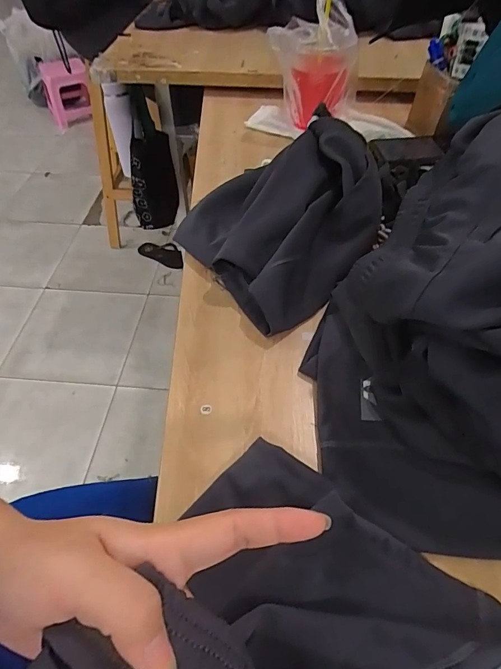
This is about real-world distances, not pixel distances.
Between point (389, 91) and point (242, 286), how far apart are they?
0.597 metres

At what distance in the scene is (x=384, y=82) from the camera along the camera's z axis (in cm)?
81.5

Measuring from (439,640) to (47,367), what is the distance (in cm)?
136.1

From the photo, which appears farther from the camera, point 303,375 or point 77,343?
point 77,343

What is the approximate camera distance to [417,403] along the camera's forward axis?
36.2cm

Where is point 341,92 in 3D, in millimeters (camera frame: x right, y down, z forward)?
(160, -425, 733)

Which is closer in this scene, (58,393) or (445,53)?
(445,53)

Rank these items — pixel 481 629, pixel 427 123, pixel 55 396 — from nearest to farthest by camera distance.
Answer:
pixel 481 629
pixel 427 123
pixel 55 396

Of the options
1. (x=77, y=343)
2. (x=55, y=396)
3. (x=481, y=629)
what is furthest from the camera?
(x=77, y=343)

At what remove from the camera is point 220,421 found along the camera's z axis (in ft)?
1.329

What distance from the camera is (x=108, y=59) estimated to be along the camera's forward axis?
0.882 meters

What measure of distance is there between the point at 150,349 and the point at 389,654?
4.220 ft

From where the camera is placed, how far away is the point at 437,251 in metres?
0.324

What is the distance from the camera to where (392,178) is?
602mm

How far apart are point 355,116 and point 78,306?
1.190 metres

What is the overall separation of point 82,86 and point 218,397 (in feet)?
8.363

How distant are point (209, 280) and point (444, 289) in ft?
0.989

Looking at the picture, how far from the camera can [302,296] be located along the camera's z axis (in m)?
0.487

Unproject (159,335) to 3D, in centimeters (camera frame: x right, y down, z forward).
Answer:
(-32.3, 0.3, 148.5)

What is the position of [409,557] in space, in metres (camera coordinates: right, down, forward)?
(0.121, 0.168, 0.316)

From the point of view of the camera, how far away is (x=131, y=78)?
0.870m

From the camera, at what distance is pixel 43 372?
4.476 feet
